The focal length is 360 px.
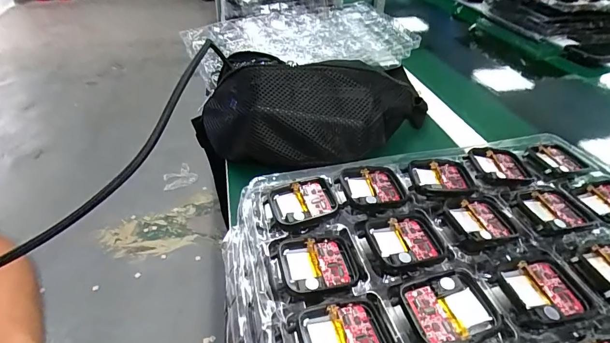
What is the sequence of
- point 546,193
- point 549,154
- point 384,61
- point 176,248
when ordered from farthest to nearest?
point 176,248
point 384,61
point 549,154
point 546,193

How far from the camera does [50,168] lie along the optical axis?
1.75 meters

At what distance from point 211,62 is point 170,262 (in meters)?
0.83

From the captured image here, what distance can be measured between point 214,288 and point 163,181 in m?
0.56

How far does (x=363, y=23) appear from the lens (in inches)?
27.21

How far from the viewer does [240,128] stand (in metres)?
0.40

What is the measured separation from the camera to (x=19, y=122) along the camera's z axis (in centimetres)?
179.0

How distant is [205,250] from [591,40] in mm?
1214

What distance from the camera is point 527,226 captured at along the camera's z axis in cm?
23.5

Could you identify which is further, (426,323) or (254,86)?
(254,86)

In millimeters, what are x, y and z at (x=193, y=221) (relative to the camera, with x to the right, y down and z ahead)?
(-411, 185, 1315)

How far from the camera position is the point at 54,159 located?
5.787 feet

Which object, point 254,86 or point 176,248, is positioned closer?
point 254,86

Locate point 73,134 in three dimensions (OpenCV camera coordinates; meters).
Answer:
(-1.196, -0.194, 1.843)

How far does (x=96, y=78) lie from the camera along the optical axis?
7.077 feet

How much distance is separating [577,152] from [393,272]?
22.8 cm

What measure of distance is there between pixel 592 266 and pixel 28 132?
86.65 inches

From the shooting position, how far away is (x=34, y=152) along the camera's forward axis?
171.8 cm

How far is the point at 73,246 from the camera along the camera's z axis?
3.900 ft

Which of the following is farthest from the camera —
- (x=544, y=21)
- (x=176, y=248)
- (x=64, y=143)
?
(x=64, y=143)

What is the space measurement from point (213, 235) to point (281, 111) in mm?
966

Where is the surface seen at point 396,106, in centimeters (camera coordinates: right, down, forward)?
(11.0, -7.8, 42.8)

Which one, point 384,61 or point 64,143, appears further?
point 64,143
